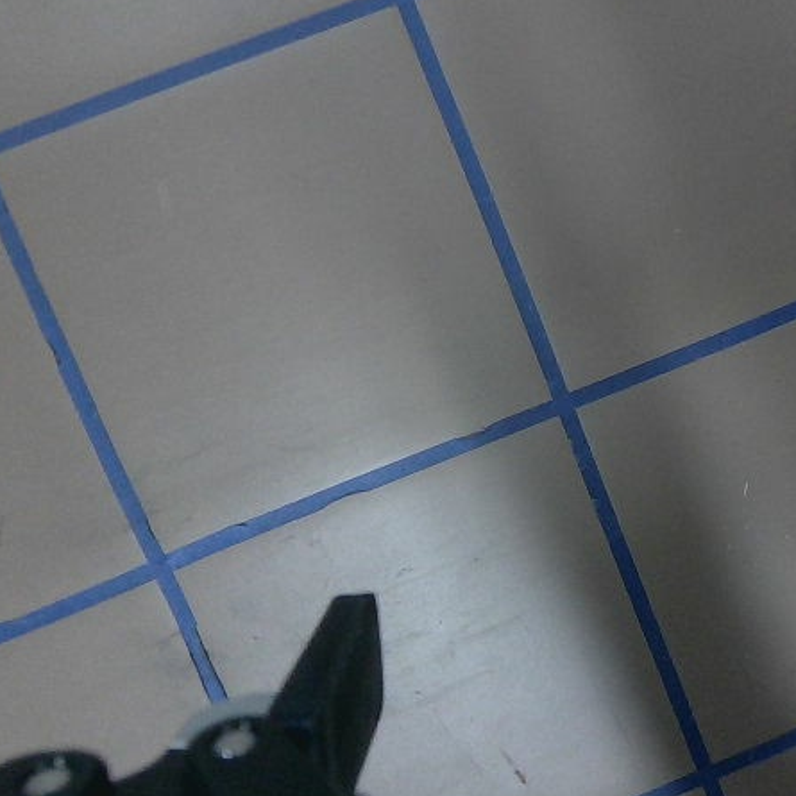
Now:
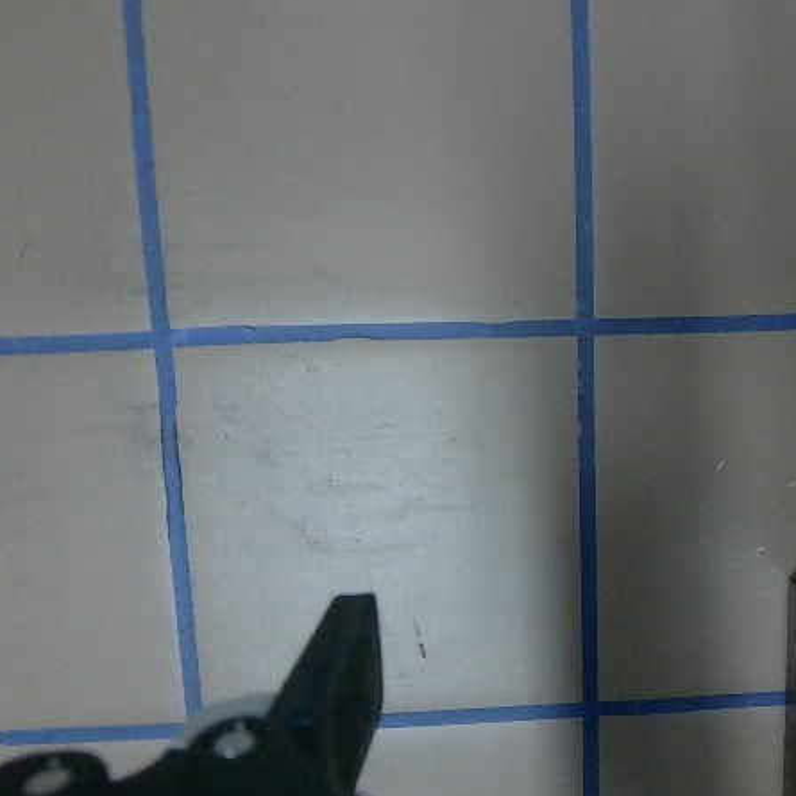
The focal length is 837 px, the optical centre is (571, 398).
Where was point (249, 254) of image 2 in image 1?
[215, 455]
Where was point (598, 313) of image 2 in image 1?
[571, 386]
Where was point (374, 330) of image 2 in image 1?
[360, 482]
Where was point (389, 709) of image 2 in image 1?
out of view
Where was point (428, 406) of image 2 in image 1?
[439, 537]
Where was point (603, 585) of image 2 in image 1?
[675, 648]
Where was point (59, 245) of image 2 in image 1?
[32, 513]
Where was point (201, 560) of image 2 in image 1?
hidden
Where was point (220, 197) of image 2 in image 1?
[168, 410]
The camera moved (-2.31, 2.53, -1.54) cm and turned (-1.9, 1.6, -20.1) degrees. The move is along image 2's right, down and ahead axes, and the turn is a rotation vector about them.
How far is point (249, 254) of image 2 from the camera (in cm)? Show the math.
Match in image 1: (215, 455)
Lens distortion: small
Corrected for the turn = (215, 455) rotated by (1.9, -1.6, 20.1) degrees = (194, 297)
Parallax in x = 194 − 249 = -55 px
Pixels from centre = 194 − 571 = -377 px
Depth = (focal length × move right − pixels from centre × move ahead) / parallax = (837 × (-2.31) − (-377) × (-1.54)) / (-55) = (-1933.47 − 580.58) / (-55) = -2514.05 / (-55) = 45.7 cm
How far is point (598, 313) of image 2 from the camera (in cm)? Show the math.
Match in image 1: (571, 386)
Lens distortion: small
Corrected for the turn = (571, 386) rotated by (1.9, -1.6, 20.1) degrees = (557, 355)
Parallax in y = 355 − 313 = 42 px
Pixels from centre = 355 − 398 = -43 px
Depth = (focal length × move down − pixels from centre × move ahead) / parallax = (837 × 2.53 − (-43) × (-1.54)) / 42 = (2117.61 − 66.22) / 42 = 2051.39 / 42 = 48.8 cm
